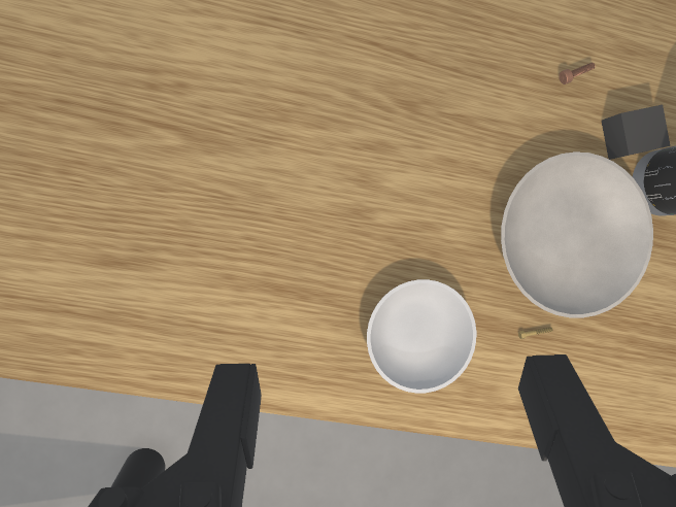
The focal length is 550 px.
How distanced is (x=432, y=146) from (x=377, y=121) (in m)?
0.050

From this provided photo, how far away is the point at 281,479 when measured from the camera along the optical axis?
1.304 meters

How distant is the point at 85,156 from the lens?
41.5 cm

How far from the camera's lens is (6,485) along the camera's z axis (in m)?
1.208

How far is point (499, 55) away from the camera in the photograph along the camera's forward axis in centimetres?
46.6

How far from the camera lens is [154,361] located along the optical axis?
426mm

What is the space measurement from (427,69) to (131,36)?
0.232 m

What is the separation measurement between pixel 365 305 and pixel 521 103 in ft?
0.710

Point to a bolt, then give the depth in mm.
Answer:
(534,332), 470 mm

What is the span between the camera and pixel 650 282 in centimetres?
49.3

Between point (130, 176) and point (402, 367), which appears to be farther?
point (402, 367)

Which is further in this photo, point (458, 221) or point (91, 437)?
point (91, 437)

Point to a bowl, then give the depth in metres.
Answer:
(421, 336), 0.455 metres

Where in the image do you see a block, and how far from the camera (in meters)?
(635, 132), 0.459 meters

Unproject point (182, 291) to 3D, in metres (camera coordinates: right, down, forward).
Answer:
(-0.120, 0.029, 0.428)

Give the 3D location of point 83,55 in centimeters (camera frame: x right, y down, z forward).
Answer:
(-18.9, -14.8, 41.4)

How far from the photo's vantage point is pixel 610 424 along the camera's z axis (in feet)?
1.603

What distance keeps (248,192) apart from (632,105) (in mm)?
341

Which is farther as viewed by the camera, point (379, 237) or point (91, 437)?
point (91, 437)

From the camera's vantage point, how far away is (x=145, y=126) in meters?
0.422
